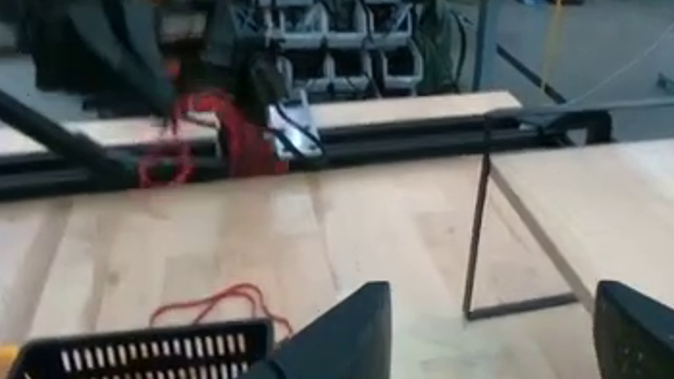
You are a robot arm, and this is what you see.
Now determine: the surface at (440, 226) or the surface at (588, 37), which is farther from the camera?
Answer:
surface at (588, 37)
Now determine: the surface at (384, 360) or the surface at (149, 251), which is farther from the camera?
Answer:
surface at (149, 251)
How far does the surface at (153, 308) lie from the point of view of this shot, in centimetres? Round it.
Answer:
53
Along the viewing direction, how far away is the surface at (172, 281), in centimetres? Round it.
Answer:
56
If I'm looking through this camera, how far away is the surface at (162, 293), in centimetres? Round it.
Answer:
55
